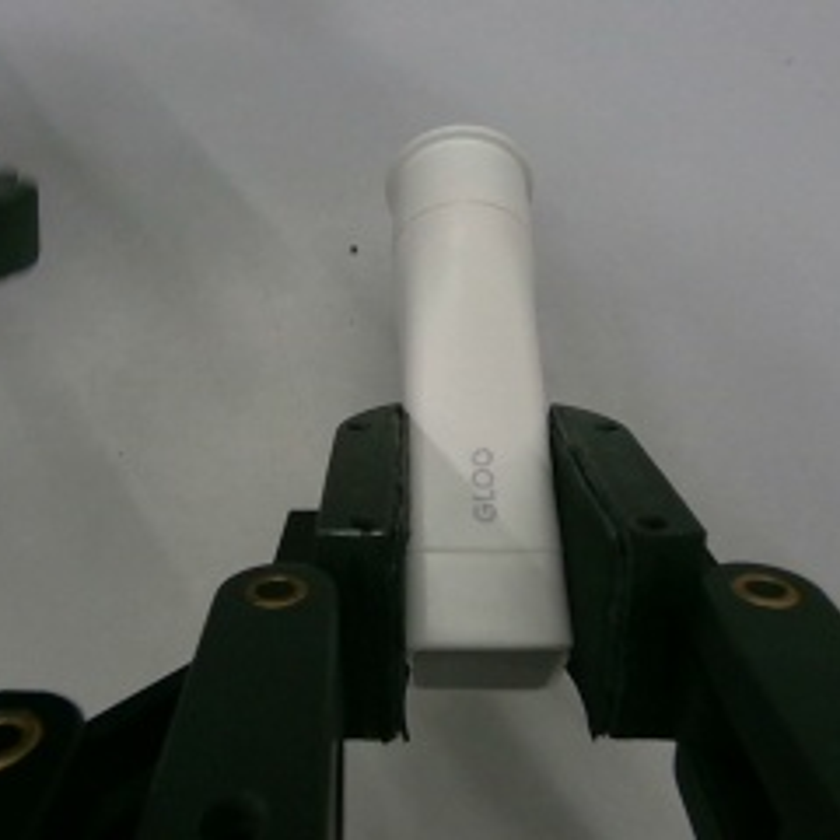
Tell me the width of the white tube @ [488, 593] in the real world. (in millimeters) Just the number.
16

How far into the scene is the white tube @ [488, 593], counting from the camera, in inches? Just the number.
2.9

